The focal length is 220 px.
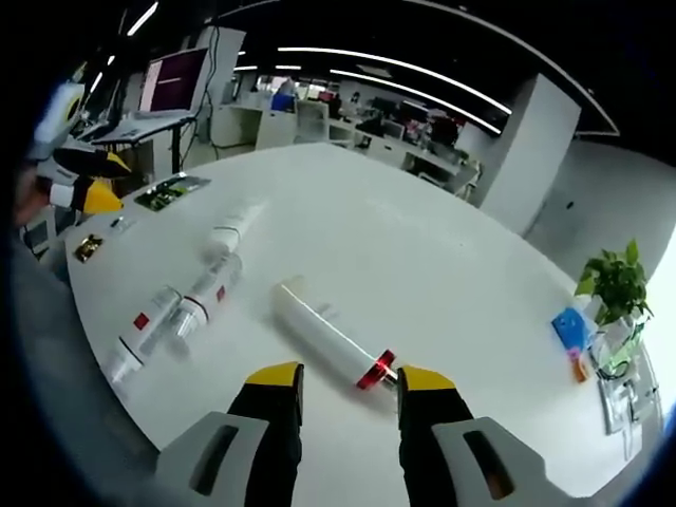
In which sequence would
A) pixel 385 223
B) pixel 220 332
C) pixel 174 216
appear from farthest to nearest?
pixel 385 223 > pixel 174 216 > pixel 220 332

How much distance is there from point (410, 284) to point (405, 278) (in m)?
0.014

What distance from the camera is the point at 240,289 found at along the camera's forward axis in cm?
23.3

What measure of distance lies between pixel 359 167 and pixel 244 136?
10.289ft

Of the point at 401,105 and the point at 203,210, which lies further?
the point at 401,105

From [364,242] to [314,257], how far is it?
0.108 metres

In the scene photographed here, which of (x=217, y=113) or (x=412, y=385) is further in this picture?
(x=217, y=113)

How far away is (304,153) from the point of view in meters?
0.762

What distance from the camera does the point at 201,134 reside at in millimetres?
2511

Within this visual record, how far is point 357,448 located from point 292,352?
0.362ft

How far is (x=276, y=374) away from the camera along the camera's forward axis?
89 mm

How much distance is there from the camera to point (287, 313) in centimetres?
20.6

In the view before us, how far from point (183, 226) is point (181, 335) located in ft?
0.704

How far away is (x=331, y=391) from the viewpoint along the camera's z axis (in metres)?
0.180

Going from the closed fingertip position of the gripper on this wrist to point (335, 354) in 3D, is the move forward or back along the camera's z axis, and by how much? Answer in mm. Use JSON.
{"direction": "forward", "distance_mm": 56}

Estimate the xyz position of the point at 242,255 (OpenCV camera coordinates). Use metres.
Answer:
(-0.148, -0.013, 0.276)

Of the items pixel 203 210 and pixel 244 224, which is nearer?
pixel 244 224

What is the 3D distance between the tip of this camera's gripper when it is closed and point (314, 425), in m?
0.093

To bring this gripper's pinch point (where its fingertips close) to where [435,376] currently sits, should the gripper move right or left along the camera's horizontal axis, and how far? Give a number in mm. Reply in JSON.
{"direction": "right", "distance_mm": 25}

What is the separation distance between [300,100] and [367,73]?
3.677 metres

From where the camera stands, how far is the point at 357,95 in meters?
3.981

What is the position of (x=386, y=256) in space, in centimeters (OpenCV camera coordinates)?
(5.8, -1.5, 37.7)

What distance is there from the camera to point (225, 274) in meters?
0.211

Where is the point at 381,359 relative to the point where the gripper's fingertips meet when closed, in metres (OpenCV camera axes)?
(0.014, 0.025, 0.049)

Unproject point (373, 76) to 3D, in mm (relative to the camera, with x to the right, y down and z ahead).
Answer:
(485, -4299, 3737)

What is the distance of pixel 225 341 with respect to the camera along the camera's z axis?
0.182 m

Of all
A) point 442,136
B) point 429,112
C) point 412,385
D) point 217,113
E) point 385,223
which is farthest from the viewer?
point 429,112
